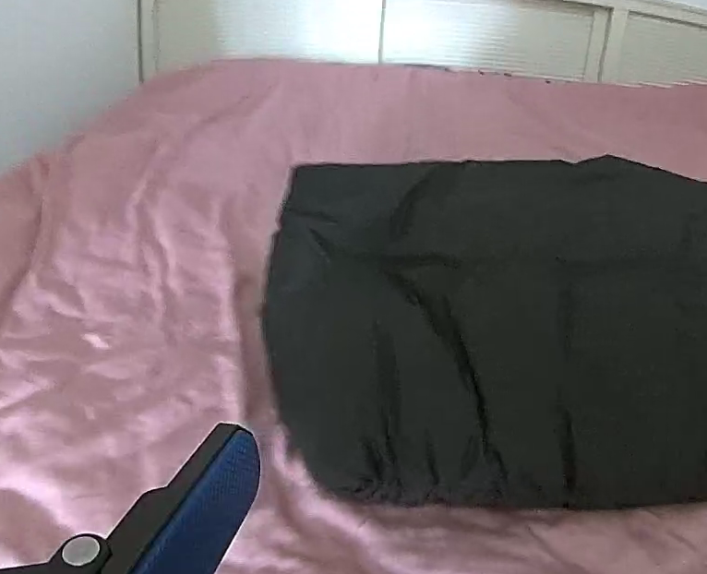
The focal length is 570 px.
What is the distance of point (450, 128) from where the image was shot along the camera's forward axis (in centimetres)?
91.3

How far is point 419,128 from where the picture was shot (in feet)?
3.006

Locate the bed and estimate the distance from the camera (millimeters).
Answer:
(27,376), 414 millimeters

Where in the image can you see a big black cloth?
[571, 339]

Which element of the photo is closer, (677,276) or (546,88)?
(677,276)

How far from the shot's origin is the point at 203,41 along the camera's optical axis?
1.608 m

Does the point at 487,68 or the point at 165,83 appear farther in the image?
the point at 487,68

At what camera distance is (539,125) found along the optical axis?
3.104ft

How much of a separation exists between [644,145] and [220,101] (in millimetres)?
784

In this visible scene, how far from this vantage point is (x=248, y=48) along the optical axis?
1611 millimetres

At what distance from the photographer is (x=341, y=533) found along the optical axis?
1.072ft

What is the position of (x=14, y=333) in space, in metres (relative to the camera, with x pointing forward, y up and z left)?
(0.456, -0.044, 0.317)

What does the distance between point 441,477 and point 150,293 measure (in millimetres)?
330

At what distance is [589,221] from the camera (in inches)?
16.38

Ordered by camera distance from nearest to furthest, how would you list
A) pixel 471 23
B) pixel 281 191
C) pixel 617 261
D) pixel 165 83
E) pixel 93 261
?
pixel 617 261
pixel 93 261
pixel 281 191
pixel 165 83
pixel 471 23

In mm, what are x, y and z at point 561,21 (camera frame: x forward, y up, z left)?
(1429, 769, -566)

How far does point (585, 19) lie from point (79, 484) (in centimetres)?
163.4

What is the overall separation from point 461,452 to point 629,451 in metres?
0.103

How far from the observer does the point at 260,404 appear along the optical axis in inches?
15.88
